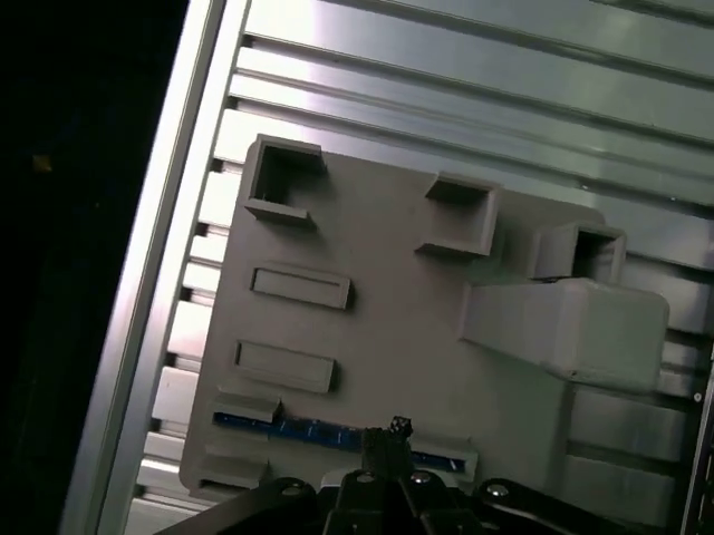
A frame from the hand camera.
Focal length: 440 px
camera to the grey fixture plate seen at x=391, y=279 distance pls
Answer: 25.7cm.
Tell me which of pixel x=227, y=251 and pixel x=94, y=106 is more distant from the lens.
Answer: Pixel x=94, y=106.
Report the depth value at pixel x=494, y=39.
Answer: 27.1cm.
